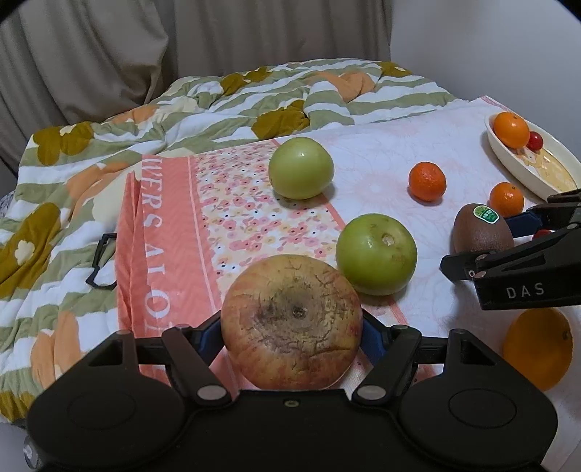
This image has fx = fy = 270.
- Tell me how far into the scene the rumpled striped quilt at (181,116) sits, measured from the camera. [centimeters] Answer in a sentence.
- Seen from the camera, the rumpled striped quilt at (181,116) lies at a depth of 71.8 centimeters.
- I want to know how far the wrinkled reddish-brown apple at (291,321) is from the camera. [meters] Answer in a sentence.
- The distance between the lens and the wrinkled reddish-brown apple at (291,321) is 0.111 meters.
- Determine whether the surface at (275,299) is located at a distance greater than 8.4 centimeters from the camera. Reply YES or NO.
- YES
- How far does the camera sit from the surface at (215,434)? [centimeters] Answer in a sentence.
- The surface at (215,434) has a depth from the camera of 4.7 centimeters.
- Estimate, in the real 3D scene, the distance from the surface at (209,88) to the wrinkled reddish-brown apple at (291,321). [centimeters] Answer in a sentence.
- The distance from the surface at (209,88) to the wrinkled reddish-brown apple at (291,321) is 105.9 centimeters.
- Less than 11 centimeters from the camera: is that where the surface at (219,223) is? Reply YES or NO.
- NO
